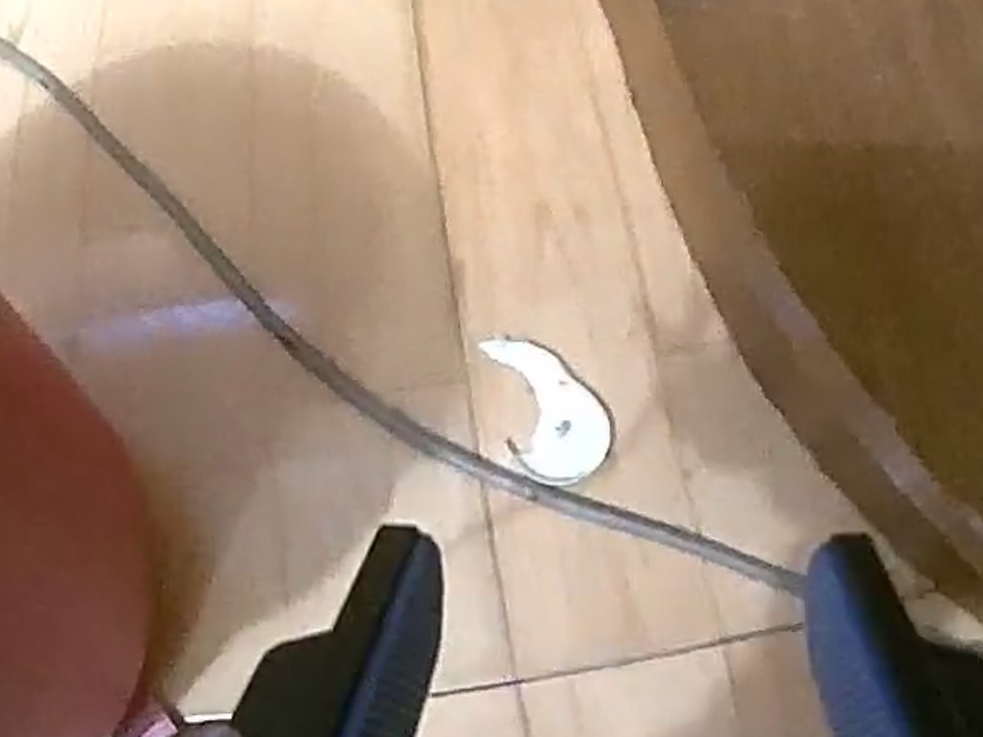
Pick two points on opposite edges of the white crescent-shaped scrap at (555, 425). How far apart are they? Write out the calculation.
Actual size ≈ 6.1 cm
Opposite edges: (535, 341), (571, 487)
Size in pixels = sqrt((571 - 535)^2 + (487 - 341)^2) = 150 px
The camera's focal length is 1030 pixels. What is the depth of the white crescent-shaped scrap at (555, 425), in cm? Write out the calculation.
Depth = focal length * actual size / size in pixels = 1030 * 6.1 / 150 = 41.9 cm
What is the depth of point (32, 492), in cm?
22.9
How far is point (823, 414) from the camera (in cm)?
34.7
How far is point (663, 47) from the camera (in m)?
0.337
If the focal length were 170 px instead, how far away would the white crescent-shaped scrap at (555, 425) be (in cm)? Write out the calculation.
Depth = focal length * actual size / size in pixels = 170 * 6.1 / 150 = 6.9 cm
